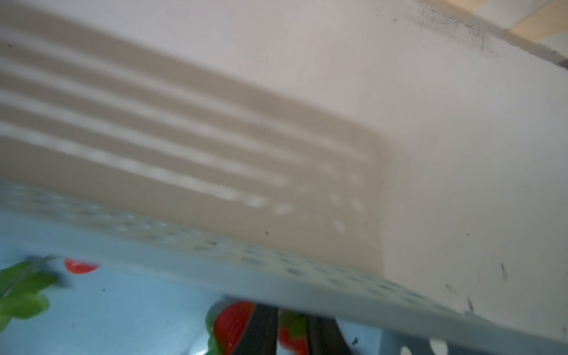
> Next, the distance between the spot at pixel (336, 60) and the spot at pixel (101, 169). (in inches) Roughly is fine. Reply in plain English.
A string stretched from the spot at pixel (336, 60) to the spot at pixel (101, 169) would measure 7 inches.
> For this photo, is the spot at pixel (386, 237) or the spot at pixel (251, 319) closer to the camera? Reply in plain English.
Of the spot at pixel (386, 237) and the spot at pixel (251, 319), the lower depth value goes to the spot at pixel (251, 319).
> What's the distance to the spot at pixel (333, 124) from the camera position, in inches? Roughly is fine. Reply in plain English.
Looking through the camera, the spot at pixel (333, 124) is about 6 inches away.
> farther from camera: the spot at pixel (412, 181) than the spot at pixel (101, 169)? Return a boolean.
true
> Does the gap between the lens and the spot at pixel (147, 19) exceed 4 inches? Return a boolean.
true
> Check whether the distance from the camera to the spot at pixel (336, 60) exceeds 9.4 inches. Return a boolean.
false
